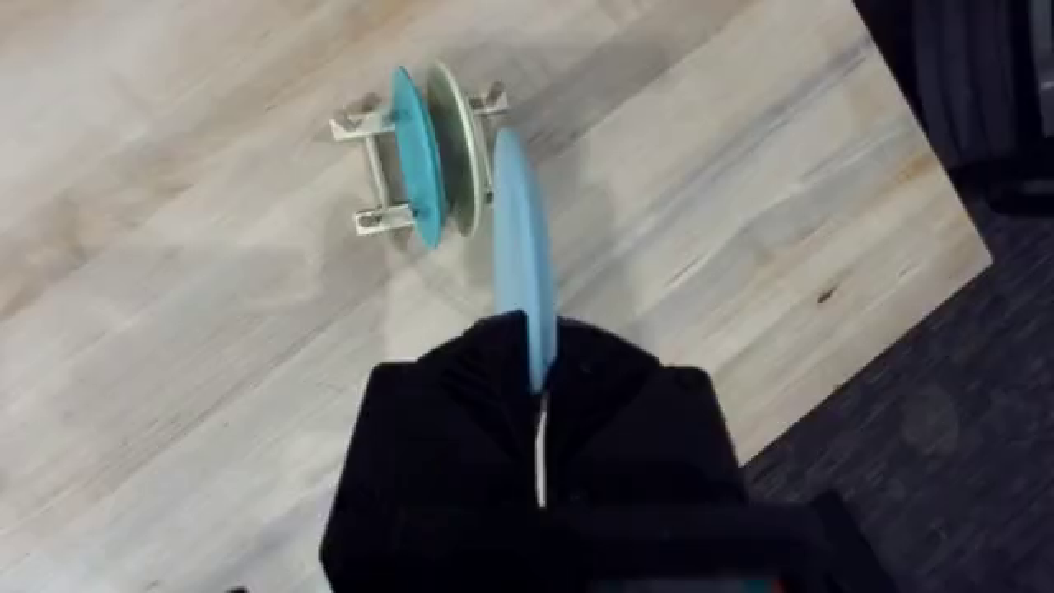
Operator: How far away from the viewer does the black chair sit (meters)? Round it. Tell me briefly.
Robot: Measured from the camera, the black chair is 1.00m away.
